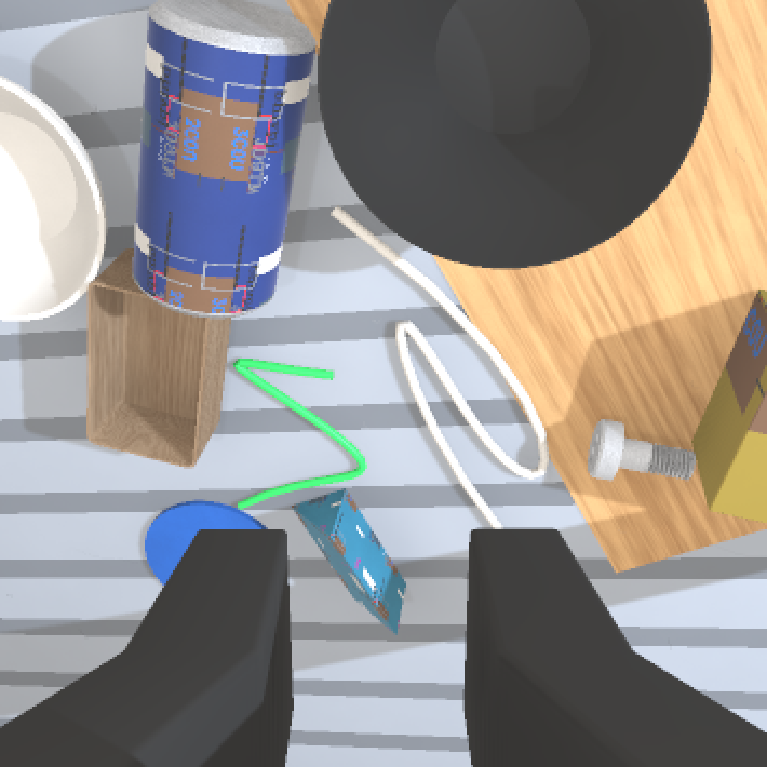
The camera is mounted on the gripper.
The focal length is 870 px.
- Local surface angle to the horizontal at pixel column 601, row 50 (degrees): 52
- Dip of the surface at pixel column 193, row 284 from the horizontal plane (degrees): 7
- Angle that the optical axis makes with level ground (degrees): 58
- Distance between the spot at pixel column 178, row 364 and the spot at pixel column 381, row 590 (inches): 7
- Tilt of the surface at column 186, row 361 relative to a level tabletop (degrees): 0
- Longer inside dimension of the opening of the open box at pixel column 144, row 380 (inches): 4
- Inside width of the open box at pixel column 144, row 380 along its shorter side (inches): 2
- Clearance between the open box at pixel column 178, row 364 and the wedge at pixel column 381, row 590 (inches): 3
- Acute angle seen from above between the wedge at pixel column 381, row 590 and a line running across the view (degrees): 63
